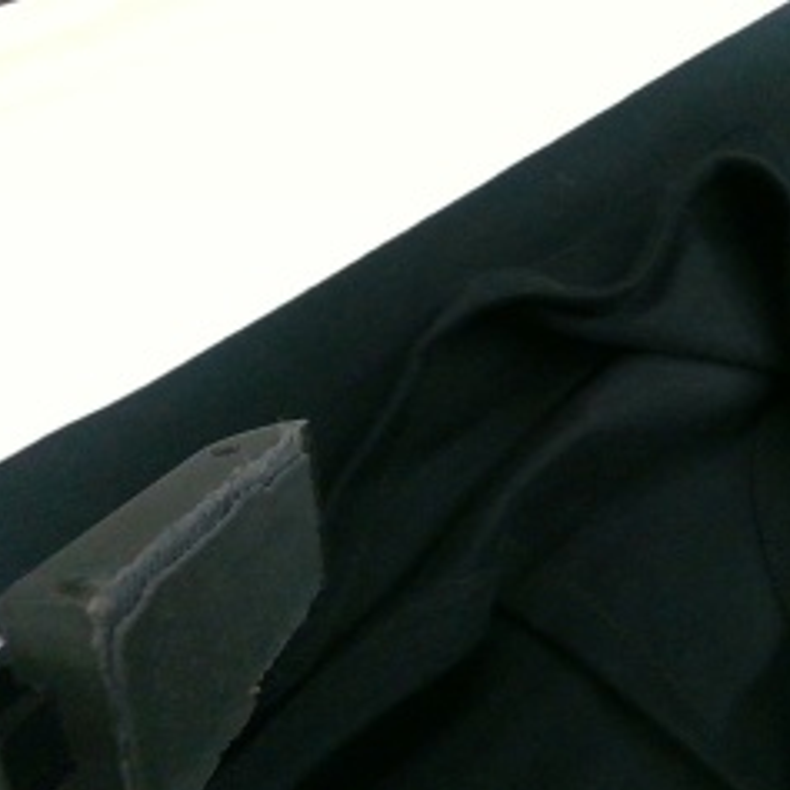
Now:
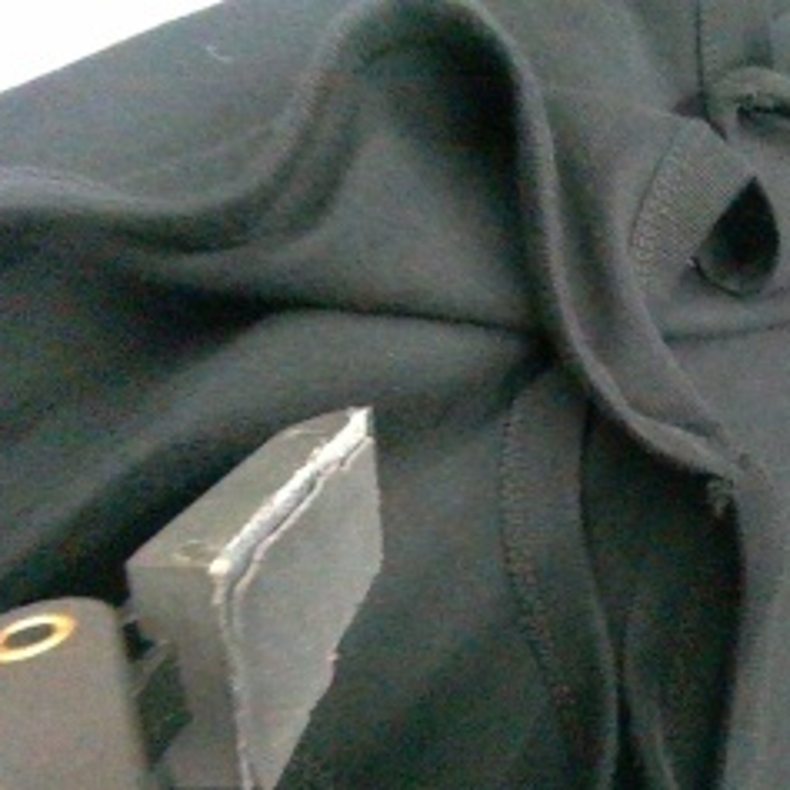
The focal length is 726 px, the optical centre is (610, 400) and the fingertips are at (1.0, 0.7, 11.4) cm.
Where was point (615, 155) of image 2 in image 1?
out of view
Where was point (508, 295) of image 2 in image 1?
[769, 348]
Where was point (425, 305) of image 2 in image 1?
[718, 353]
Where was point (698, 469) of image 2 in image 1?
out of view
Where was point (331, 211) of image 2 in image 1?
[669, 291]
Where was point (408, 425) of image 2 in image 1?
[693, 434]
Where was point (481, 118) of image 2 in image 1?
[757, 222]
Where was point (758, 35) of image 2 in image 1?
out of view
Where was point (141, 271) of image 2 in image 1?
[562, 330]
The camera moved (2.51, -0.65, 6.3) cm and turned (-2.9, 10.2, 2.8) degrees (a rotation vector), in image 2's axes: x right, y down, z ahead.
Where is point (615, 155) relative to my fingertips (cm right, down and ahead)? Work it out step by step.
Match in image 1: out of view, so can't triangulate
Depth by eye ≈ 14.0 cm
Right of the camera = (x - centre x) · depth / focal length = (615 - 610) · 14.0 / 726 = 0.1 cm
Down from the camera = (y - centre y) · depth / focal length = (155 - 400) · 14.0 / 726 = -4.7 cm
From the fingertips = (right, down, depth) - fingertips = (0.1, -4.7, 14.0) - (1.0, 0.7, 11.4) = (-0.9, -5.4, 2.6) cm
Between the fingers? no
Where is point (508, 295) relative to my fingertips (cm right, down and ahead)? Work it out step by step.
Match in image 1: (769, 348)
Lens distortion: small
Corrected for the turn = (769, 348) rotated by (2.9, -10.2, -2.8) degrees = (634, 308)
Shift in x = 634 - 508 = 126 px
Pixels from centre = 634 - 610 = 24 px
Depth = (focal length · move right - pixels from centre · move ahead) / shift = (726 · 2.51 - 24 · 6.3) / 126 = (1822.26 - 151.2) / 126 = 1671.06 / 126 = 13.3 cm
Right of the camera = (x - centre x) · depth / focal length = (508 - 610) · 13.3 / 726 = -1.9 cm
Down from the camera = (y - centre y) · depth / focal length = (295 - 400) · 13.3 / 726 = -1.9 cm
From the fingertips = (right, down, depth) - fingertips = (-1.9, -1.9, 13.3) - (1.0, 0.7, 11.4) = (-2.9, -2.6, 1.9) cm
Between the fingers? no
